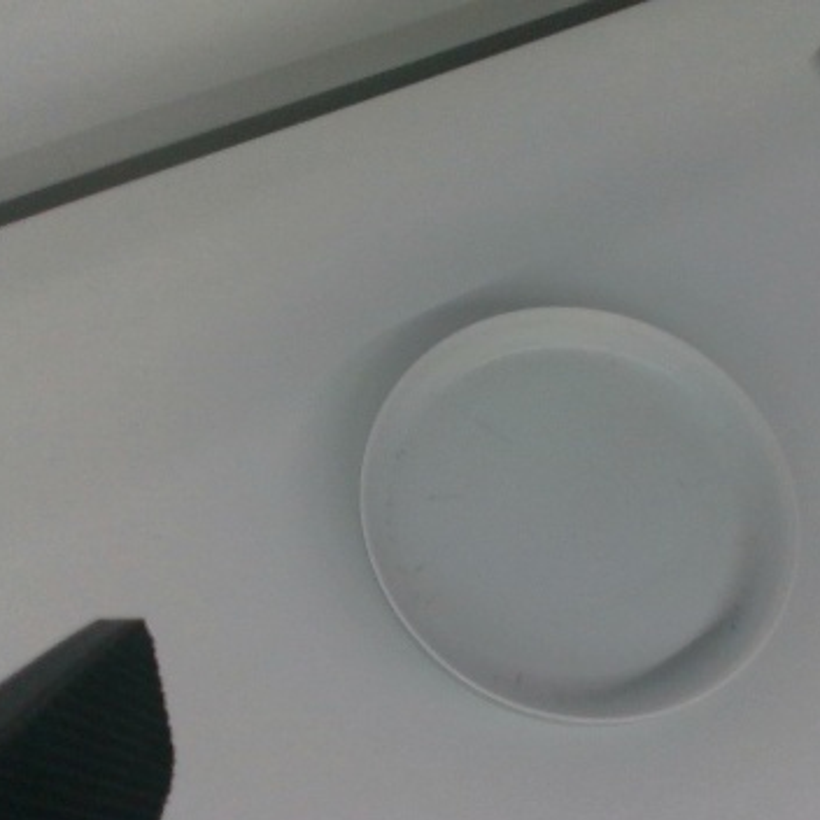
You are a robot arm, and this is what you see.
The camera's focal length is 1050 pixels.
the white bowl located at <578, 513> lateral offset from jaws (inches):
right: 0.7
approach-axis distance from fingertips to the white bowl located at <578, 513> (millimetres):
310
